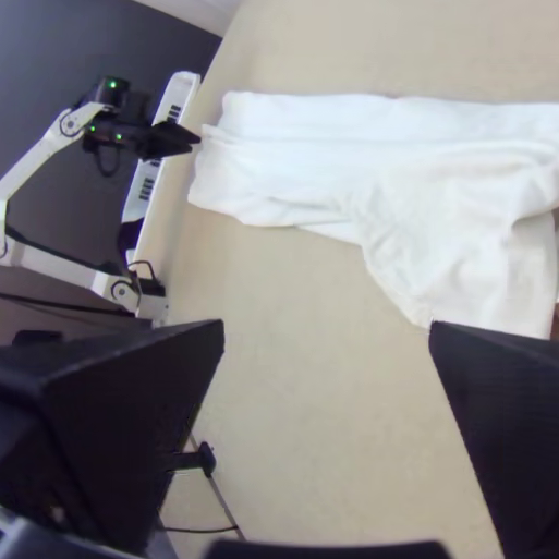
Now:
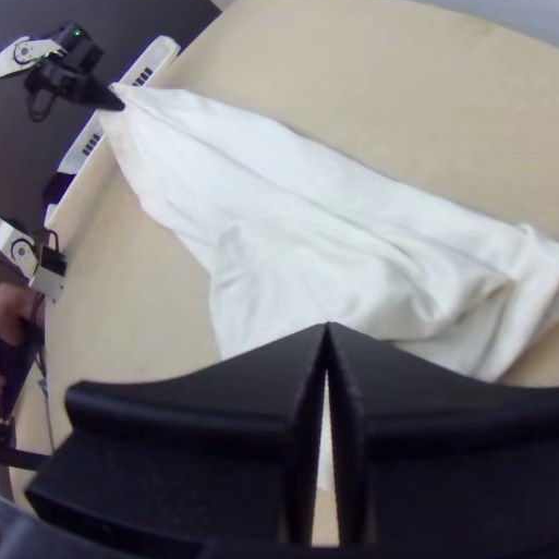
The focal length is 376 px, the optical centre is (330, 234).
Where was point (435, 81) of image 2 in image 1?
[421, 23]
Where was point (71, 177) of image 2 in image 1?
[139, 221]
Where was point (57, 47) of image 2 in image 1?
[101, 106]
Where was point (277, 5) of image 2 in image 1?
[274, 11]
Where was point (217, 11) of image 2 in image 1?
[217, 37]
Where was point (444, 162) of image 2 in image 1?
[446, 76]
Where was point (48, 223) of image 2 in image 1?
[133, 263]
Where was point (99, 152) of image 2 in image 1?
[160, 192]
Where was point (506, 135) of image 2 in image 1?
[482, 41]
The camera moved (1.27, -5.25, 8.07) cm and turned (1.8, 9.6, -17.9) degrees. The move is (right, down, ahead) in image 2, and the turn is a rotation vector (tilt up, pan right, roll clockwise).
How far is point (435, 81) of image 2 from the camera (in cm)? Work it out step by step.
In image 1: (421, 23)
Lens distortion: too large to triangulate
Estimated depth ≈ 27.8 cm
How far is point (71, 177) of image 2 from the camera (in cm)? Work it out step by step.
In image 1: (139, 221)
Lens distortion: too large to triangulate
Estimated depth ≈ 95.6 cm
